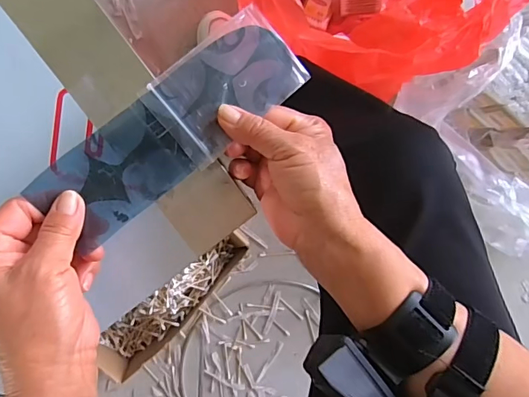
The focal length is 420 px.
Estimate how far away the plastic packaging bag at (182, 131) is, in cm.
28.8
